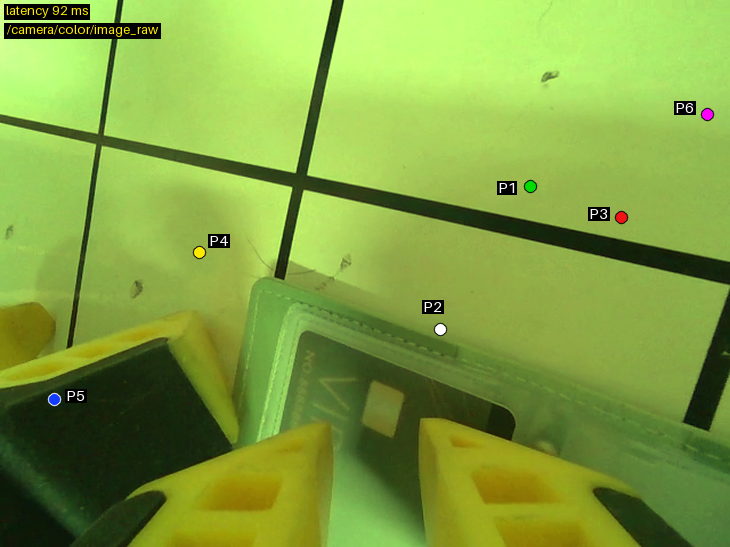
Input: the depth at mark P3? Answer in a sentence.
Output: Mark P3 appears at a camera distance of 8.6 centimeters.
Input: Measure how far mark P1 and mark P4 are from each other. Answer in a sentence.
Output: The direct distance between mark P1 and mark P4 works out to 10.1 centimeters.
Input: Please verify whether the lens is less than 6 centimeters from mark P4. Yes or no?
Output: no
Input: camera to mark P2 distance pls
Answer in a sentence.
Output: The z-distance from the camera to mark P2 is 10.4 centimeters.
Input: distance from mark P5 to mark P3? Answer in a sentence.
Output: From mark P5 to mark P3 it is 10.9 centimeters.
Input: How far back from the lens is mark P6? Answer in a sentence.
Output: Mark P6 lies at roughly 7.9 centimeters from the camera.
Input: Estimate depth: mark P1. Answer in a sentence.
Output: The range from the camera to mark P1 is 9.4 centimeters.
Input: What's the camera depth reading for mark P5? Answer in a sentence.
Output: Looking through the camera, mark P5 is about 7.9 centimeters away.
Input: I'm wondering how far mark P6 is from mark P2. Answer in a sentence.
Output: The actual distance between mark P2 and mark P6 is close to 6.4 centimeters.
